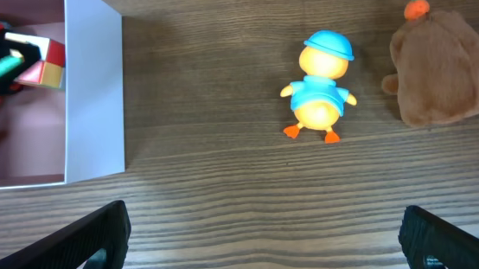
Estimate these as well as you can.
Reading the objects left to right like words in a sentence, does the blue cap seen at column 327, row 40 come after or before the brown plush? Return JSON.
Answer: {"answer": "before"}
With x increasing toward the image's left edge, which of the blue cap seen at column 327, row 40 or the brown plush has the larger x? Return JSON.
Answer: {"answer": "the blue cap"}
